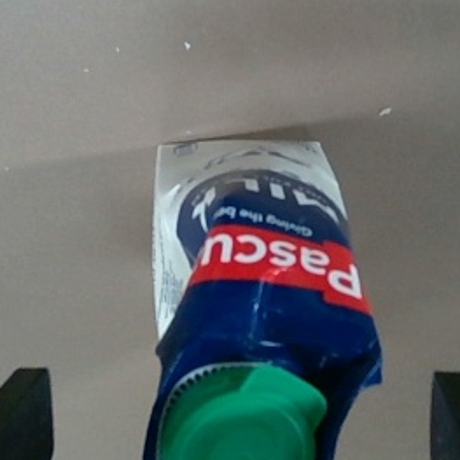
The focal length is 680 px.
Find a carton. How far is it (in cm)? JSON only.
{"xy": [252, 310], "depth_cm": 14.3}
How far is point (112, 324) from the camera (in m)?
0.330
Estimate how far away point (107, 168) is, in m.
0.309
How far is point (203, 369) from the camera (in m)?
0.136
